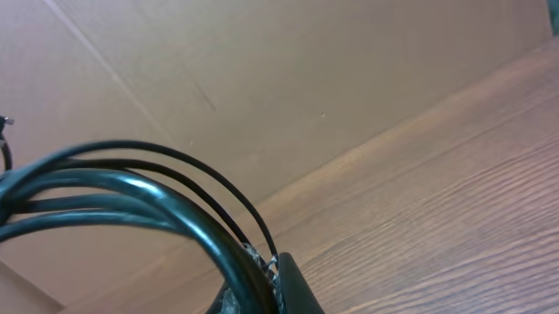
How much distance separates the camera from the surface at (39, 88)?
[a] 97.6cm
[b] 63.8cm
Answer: [b]
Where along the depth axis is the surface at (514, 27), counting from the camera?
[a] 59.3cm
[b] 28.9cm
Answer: [a]
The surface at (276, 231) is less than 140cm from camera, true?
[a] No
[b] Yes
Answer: [b]
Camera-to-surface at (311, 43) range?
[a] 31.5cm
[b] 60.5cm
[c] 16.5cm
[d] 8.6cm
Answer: [b]
